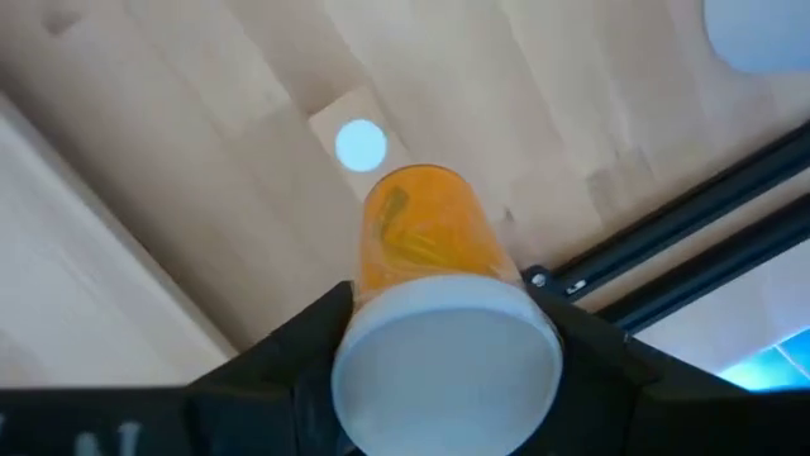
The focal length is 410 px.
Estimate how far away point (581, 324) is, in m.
0.079
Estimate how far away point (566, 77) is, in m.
0.264
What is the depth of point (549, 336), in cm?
7.3
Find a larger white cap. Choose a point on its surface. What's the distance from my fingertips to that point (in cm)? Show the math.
Where the fingertips would meet: pixel (441, 295), depth ≈ 10.9 cm
Larger white cap: pixel (448, 367), depth ≈ 7.3 cm
Forward = object depth − fingertip depth = 7.3 − 10.9 = -3.6 cm
Right of the fingertips ≈ -0.2 cm
Down from the fingertips ≈ 0.7 cm
Straight-line distance = √(forward² + right² + down²) = √((-3.6)² + (-0.2)² + 0.7²) = 3.7 cm
